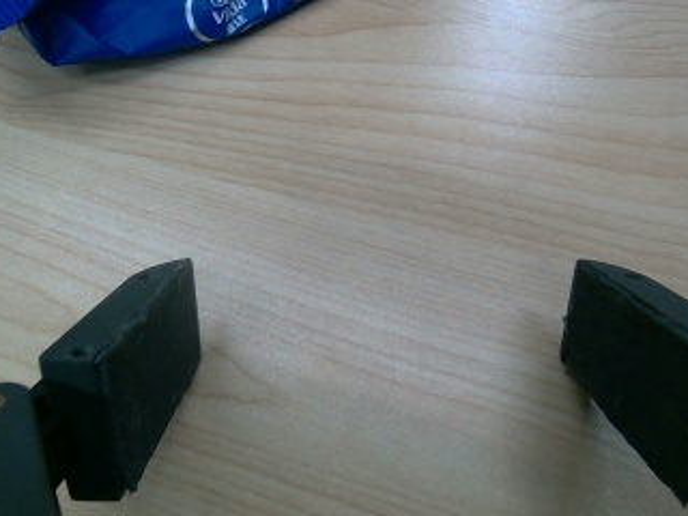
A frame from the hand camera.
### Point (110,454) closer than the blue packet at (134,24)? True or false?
True

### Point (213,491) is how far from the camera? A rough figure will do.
9 centimeters

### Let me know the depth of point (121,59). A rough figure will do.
14 centimeters

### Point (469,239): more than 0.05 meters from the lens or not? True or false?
True

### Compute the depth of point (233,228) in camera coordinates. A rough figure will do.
12 centimeters

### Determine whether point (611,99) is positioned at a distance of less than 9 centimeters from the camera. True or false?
False

